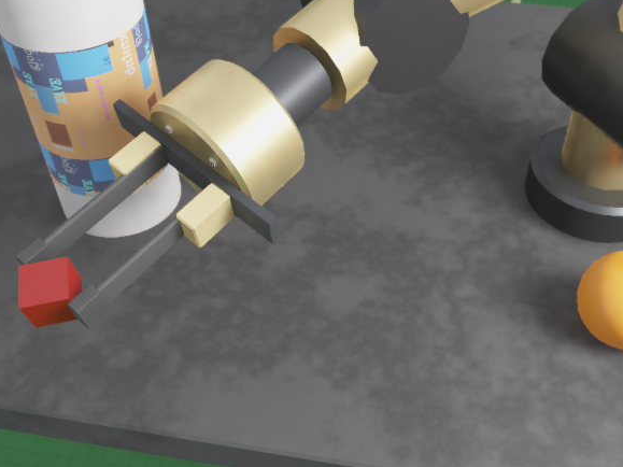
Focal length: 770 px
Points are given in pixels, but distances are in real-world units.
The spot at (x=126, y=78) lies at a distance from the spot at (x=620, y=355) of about 35.6 cm.
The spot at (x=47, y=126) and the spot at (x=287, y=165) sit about 17.3 cm from each other.
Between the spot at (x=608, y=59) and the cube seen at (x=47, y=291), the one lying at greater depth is the spot at (x=608, y=59).
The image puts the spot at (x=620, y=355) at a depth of 47.6 cm.
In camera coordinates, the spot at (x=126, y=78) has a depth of 48.4 cm.
